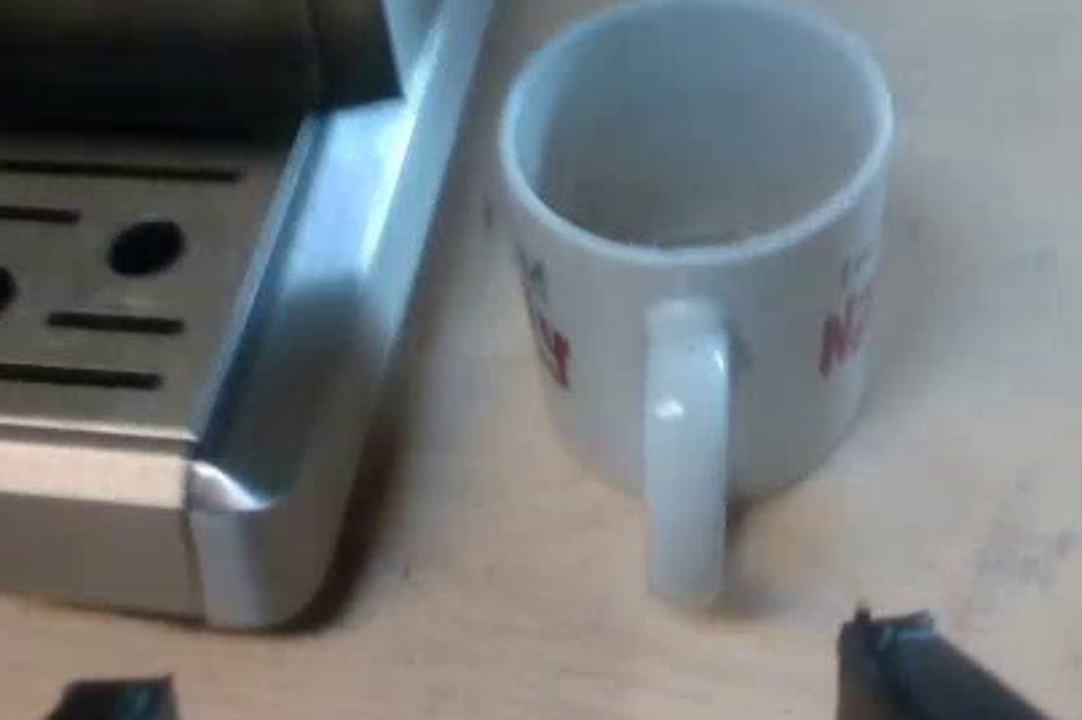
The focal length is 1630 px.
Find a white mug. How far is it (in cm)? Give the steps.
Position in the image: (700, 137)
Endpoints: (526, 297), (871, 297)
Size in pixels = 871 - 526 = 345 px
Physical size: about 7.5 cm
Distance = focal length * physical size / size in pixels = 1630 * 7.5 / 345 = 35.4 cm
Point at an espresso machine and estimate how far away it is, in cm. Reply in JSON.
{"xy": [38, 57], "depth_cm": 42.8}
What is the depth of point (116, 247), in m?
0.40
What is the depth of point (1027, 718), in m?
0.11
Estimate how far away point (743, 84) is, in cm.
37.7
